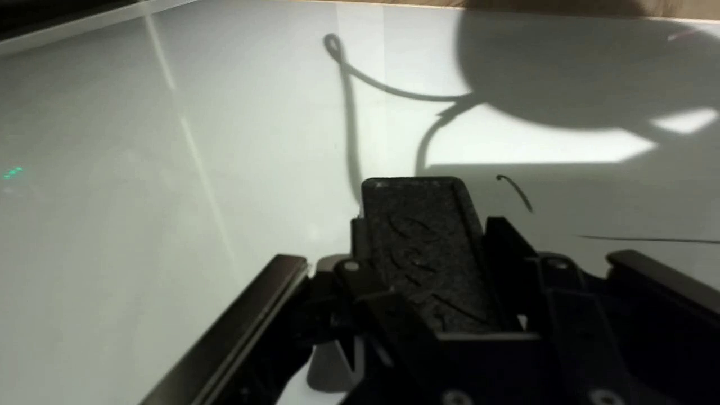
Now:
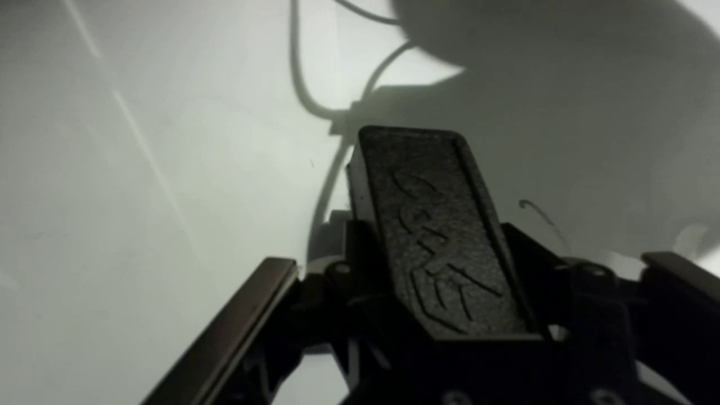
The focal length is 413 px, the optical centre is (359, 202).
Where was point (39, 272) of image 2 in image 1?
[124, 206]
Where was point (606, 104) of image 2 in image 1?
[591, 114]
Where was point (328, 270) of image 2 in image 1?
on the gripper
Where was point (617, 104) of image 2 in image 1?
[600, 115]
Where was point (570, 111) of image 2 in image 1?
[558, 118]
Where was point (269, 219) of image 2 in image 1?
[298, 181]
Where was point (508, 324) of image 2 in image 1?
moved
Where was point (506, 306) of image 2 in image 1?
moved
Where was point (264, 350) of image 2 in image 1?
on the gripper
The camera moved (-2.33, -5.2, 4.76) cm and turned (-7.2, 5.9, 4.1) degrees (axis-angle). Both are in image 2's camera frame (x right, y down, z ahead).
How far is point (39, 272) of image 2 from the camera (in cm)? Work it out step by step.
Same point in image 1: (124, 206)
Lens distortion: small
With the camera's turn undone = (124, 206) rotated by (7.2, -5.9, -4.1) degrees = (62, 172)
Disparity in y = 172 - 272 = -100 px
Pixels from centre = 172 - 202 = -30 px
Depth = (focal length * move down - pixels from centre * move ahead) / disparity = (413 * (-5.2) - (-30) * 4.76) / (-100) = (-2147.6 - (-142.8)) / (-100) = -2004.8 / (-100) = 20.0 cm
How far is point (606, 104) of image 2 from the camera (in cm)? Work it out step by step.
Same point in image 1: (591, 114)
Lens distortion: small
With the camera's turn undone = (591, 114) rotated by (7.2, -5.9, -4.1) degrees = (537, 49)
Disparity in x = 537 - 606 = -69 px
Pixels from centre = 537 - 359 = 178 px
Depth = (focal length * move right - pixels from centre * move ahead) / disparity = (413 * (-2.33) - 178 * 4.76) / (-69) = (-962.29 - 847.28) / (-69) = -1809.57 / (-69) = 26.2 cm
